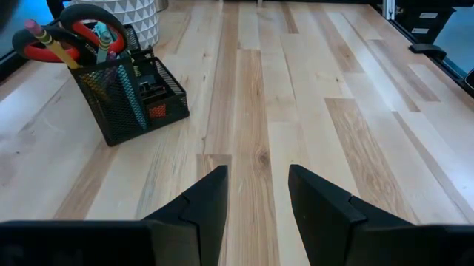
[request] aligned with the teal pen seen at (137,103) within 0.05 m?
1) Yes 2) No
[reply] 2)
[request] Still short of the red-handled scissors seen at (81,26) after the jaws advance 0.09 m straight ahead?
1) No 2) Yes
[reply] 2)
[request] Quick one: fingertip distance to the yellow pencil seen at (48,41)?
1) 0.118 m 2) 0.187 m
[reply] 2)
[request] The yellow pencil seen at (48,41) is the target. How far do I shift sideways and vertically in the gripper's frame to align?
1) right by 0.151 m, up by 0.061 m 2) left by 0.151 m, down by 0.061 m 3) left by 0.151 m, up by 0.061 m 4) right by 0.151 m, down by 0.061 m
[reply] 3)
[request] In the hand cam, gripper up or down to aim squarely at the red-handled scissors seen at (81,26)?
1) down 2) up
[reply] 2)
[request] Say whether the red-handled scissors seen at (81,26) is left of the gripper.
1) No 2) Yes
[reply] 2)
